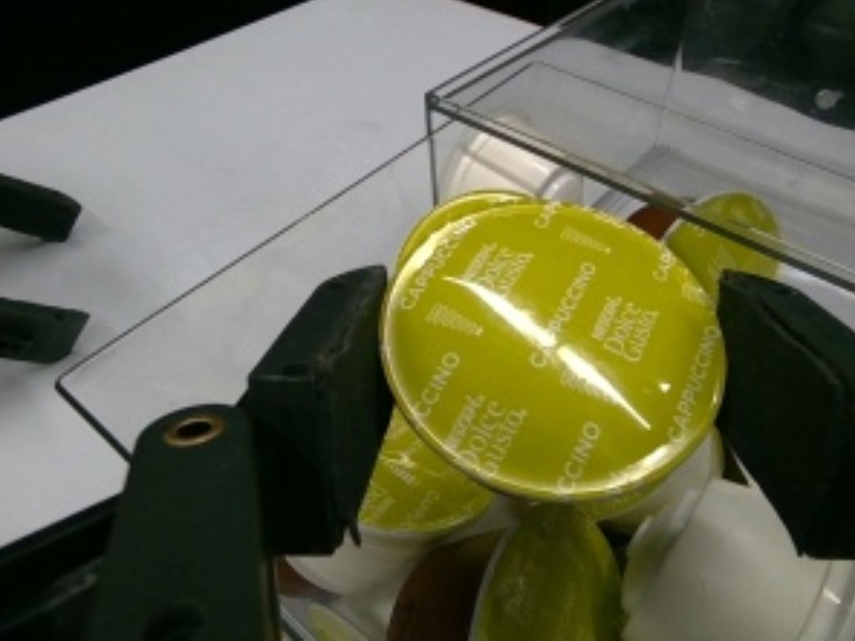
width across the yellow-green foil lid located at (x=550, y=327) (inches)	1.8
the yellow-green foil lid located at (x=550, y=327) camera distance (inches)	3.4
